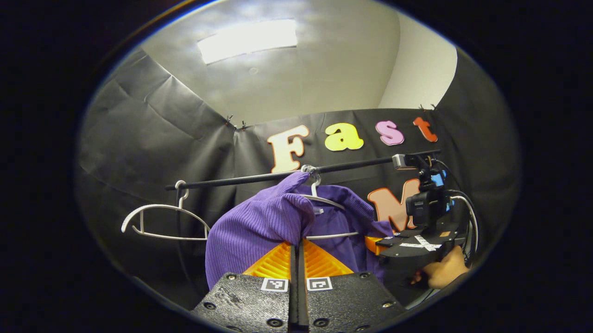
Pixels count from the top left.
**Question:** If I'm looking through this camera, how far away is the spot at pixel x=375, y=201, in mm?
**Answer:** 578

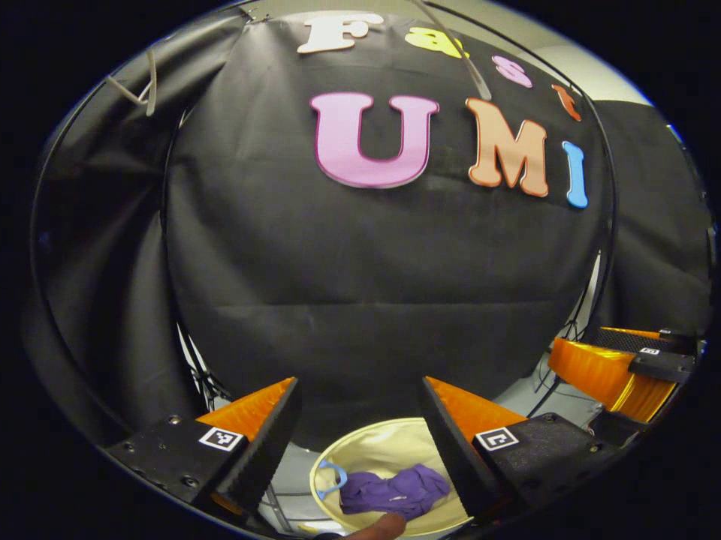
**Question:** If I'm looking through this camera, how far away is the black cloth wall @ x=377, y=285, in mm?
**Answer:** 525

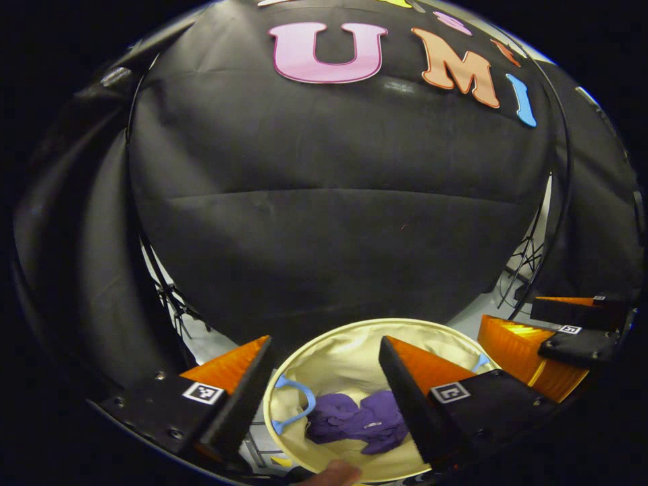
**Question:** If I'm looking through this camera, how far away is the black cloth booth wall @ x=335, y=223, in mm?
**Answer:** 463

